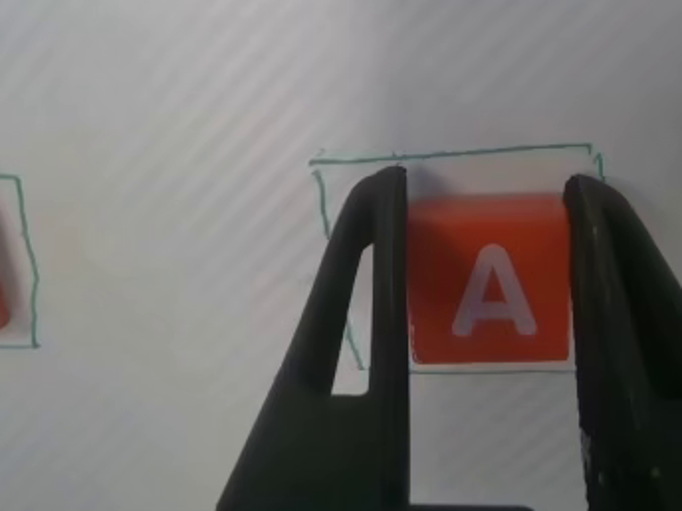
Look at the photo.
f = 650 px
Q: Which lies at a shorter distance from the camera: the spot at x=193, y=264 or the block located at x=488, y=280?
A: block located at x=488, y=280
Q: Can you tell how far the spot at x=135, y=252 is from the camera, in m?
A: 0.147
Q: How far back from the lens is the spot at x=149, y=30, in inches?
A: 5.2
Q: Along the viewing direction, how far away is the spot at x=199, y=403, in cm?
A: 15.6
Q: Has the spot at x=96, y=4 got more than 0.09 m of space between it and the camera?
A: yes
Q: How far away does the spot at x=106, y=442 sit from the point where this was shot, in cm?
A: 16.6
